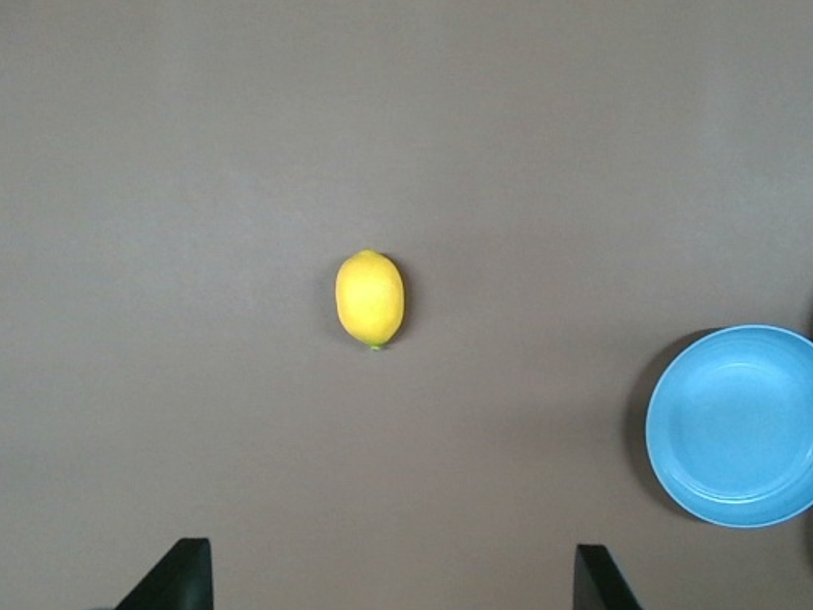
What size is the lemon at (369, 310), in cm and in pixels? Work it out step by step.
True size: about 8.8 cm
Endpoints: (369, 249), (369, 344)
Size in pixels = 344 - 249 = 95 px
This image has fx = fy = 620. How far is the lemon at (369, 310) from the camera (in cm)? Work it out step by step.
Distance from the camera = focal length * true size / size in pixels = 620 * 8.8 / 95 = 57.4 cm
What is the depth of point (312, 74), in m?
0.595
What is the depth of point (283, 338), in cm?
61.9
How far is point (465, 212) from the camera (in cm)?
60.4
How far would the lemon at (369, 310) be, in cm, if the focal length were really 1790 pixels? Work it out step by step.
Distance from the camera = focal length * true size / size in pixels = 1790 * 8.8 / 95 = 165.8 cm
